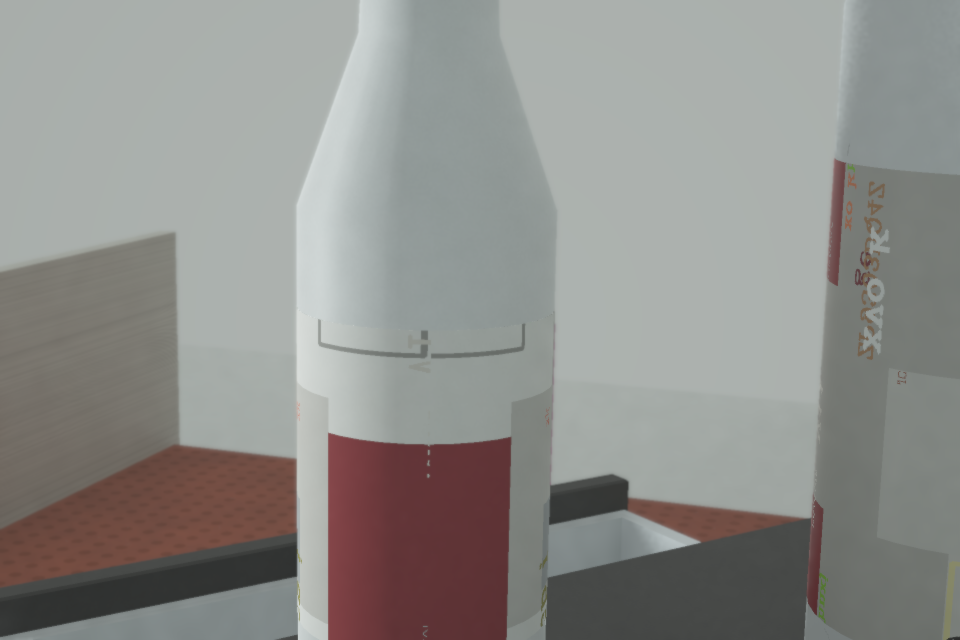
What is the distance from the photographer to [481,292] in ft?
1.056

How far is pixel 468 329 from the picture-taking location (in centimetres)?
32.2

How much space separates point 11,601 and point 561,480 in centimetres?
364.4

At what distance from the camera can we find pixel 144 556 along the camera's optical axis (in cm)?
141.6

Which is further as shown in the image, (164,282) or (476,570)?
(164,282)

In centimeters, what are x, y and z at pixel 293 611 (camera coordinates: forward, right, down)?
(58.3, -7.3, 11.3)

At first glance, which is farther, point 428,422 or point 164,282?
point 164,282

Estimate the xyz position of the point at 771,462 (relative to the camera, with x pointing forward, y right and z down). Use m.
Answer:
(4.349, 0.845, 0.413)

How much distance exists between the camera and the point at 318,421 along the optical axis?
1.100ft

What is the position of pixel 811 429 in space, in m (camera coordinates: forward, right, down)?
(4.726, 1.044, 0.345)

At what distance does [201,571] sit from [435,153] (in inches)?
11.68

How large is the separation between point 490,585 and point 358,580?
29 millimetres

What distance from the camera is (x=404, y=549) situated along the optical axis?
330 millimetres

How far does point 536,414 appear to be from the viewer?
33.9cm

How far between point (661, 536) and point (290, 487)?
103.2 centimetres

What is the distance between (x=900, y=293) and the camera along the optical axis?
33.0 cm

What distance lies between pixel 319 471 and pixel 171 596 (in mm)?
248

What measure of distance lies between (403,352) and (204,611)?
0.902 ft

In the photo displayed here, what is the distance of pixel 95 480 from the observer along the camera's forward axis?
64.60 inches

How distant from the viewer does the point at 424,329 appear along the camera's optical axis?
32.0 centimetres
